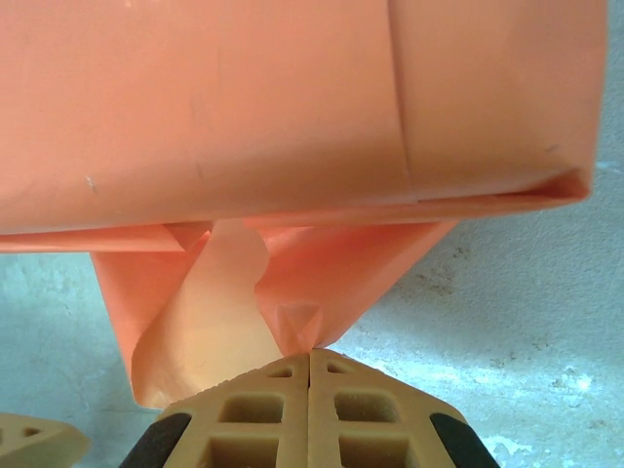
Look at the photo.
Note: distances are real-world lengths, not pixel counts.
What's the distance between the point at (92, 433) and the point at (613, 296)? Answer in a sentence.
Taking depth into account, the point at (92, 433) and the point at (613, 296) are 0.213 m apart.
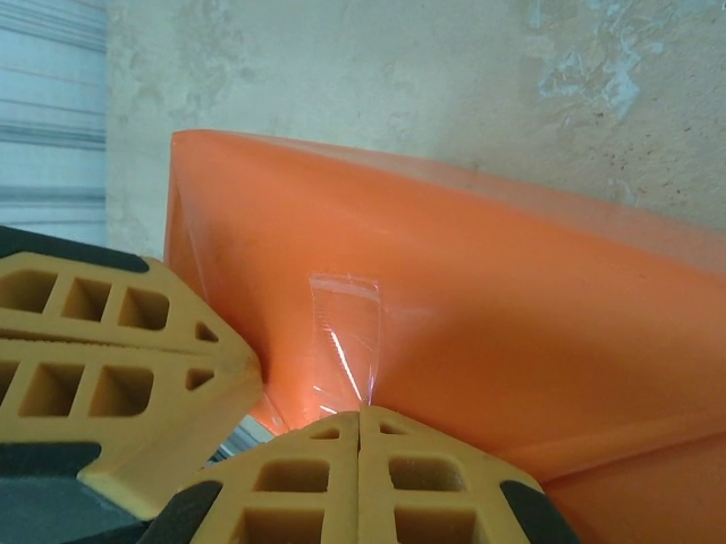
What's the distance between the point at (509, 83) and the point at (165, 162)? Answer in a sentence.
Taking depth into account, the point at (509, 83) and the point at (165, 162) are 0.353 m apart.
